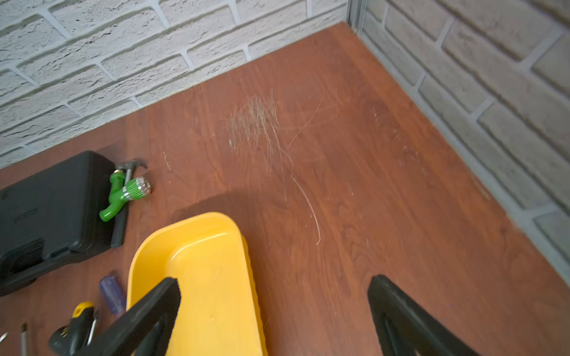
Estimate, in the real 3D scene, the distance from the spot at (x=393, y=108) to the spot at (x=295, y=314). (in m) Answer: About 0.374 m
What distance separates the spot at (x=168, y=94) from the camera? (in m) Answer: About 0.526 m
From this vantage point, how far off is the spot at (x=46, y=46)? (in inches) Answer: About 14.9 in
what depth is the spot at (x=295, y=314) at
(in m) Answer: About 0.277 m
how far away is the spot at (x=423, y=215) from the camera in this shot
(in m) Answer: About 0.298 m
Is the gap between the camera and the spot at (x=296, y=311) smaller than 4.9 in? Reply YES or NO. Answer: NO
